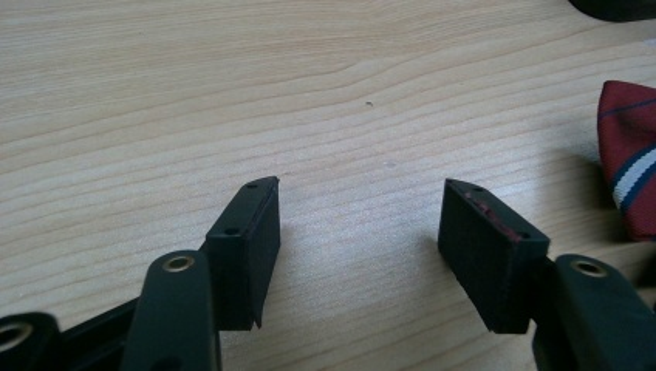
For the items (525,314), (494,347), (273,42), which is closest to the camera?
(525,314)

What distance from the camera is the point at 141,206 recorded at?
11.6cm

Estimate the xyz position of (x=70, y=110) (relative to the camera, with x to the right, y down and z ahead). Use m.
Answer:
(-0.107, -0.031, 0.138)

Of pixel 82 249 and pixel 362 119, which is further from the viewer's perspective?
pixel 362 119

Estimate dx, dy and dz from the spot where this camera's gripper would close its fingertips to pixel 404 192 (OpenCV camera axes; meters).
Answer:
(0.018, -0.005, 0.006)

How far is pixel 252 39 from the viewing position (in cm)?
16.1

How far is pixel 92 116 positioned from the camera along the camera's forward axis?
0.446ft

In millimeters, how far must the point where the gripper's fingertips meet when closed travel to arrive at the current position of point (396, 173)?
22

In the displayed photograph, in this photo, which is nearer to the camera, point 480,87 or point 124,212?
point 124,212

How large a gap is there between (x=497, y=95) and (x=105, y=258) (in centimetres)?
16.1

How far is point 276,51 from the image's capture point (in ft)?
0.515

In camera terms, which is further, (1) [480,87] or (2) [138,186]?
(1) [480,87]

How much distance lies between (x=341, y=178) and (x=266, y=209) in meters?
0.046

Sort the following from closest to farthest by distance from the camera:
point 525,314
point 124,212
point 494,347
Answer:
point 525,314, point 494,347, point 124,212

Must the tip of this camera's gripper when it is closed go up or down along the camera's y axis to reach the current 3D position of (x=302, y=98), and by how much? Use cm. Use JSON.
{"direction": "up", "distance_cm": 4.5}

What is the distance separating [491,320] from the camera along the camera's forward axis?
7.3cm

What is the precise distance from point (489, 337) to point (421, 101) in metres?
0.092

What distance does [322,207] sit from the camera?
116 millimetres

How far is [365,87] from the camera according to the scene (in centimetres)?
14.5

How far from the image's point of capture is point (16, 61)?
15.2 cm

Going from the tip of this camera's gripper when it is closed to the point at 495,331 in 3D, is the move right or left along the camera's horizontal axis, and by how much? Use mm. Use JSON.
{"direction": "right", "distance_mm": 27}

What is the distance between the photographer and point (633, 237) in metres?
0.093

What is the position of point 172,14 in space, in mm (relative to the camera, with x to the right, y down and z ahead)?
(-80, -88, 170)

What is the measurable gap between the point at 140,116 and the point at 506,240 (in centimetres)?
13.8

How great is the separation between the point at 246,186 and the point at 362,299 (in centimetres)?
4.8

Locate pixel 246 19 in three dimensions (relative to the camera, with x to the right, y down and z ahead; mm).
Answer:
(-41, -84, 169)

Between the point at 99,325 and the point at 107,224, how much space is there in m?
0.062
